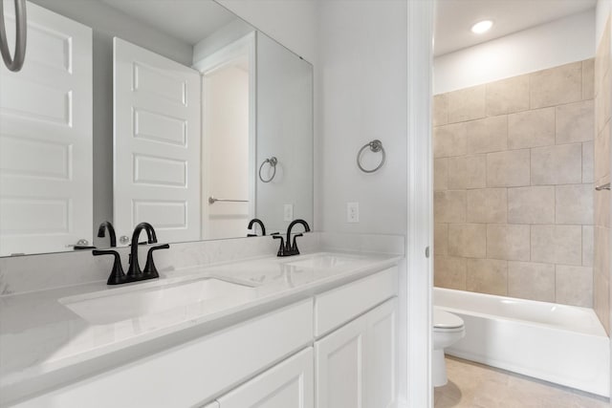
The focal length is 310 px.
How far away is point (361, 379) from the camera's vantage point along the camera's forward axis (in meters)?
1.19

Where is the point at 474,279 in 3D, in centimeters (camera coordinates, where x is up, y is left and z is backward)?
(-69, -155, -283)

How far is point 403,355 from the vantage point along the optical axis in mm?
1516

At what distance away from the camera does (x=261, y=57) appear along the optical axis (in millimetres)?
1574

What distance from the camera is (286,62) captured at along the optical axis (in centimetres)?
172

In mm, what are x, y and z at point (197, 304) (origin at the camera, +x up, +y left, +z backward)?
(-231, 250, -709)

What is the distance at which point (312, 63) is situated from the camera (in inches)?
73.4

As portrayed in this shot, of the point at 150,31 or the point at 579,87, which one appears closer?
the point at 150,31

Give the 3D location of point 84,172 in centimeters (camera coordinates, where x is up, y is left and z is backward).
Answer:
(10, 69, -96)

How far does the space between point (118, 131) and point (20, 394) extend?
836 mm

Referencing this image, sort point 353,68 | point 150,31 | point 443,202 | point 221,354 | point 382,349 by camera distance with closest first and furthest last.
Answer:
point 221,354 → point 150,31 → point 382,349 → point 353,68 → point 443,202

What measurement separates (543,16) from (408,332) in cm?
264

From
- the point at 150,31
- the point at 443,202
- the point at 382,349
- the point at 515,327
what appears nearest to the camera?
the point at 150,31

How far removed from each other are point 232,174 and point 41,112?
2.31 feet

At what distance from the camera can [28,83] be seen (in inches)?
33.4

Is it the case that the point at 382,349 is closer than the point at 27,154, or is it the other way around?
the point at 27,154

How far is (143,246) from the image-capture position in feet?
3.48

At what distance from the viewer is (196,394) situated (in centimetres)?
64

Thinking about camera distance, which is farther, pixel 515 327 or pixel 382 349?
pixel 515 327

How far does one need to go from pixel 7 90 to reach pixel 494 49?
10.8 feet

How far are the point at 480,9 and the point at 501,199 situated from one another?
1528 mm

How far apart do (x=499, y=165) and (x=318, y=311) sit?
2487mm

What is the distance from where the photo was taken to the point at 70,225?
924 millimetres
